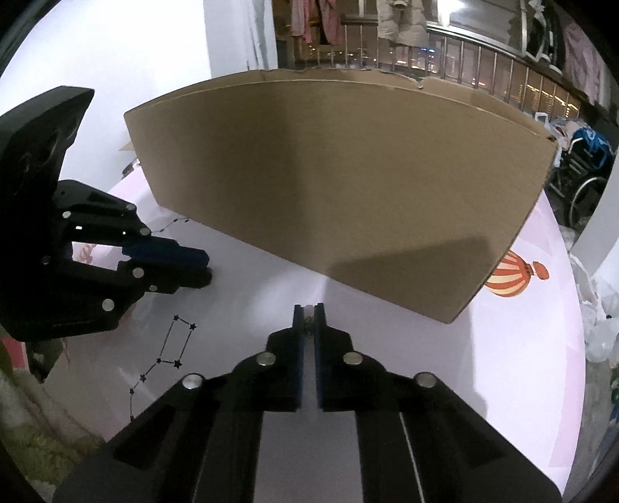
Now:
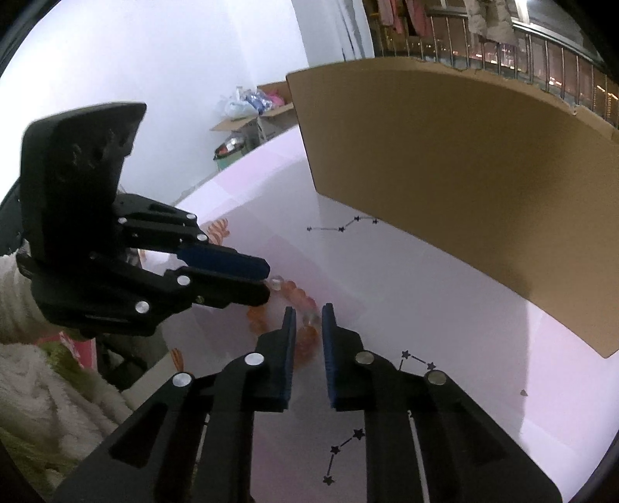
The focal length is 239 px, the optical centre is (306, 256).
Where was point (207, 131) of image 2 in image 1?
[117, 151]
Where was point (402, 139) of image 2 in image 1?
[173, 150]
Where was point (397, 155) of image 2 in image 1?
[176, 162]
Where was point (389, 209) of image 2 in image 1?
[190, 208]
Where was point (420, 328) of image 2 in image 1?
[195, 301]
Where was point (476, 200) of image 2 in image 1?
[224, 184]
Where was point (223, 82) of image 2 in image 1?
[134, 100]
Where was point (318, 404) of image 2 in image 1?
[124, 363]
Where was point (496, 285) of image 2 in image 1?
[281, 259]
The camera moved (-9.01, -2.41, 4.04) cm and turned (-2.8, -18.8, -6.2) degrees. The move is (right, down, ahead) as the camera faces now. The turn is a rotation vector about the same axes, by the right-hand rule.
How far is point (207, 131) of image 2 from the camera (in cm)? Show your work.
Match in image 1: (117, 151)
Lens distortion: too large to triangulate
Depth ≈ 129.0 cm
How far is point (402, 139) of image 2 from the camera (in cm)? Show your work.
Match in image 1: (173, 150)
Lens distortion: too large to triangulate
Depth ≈ 11.5 cm
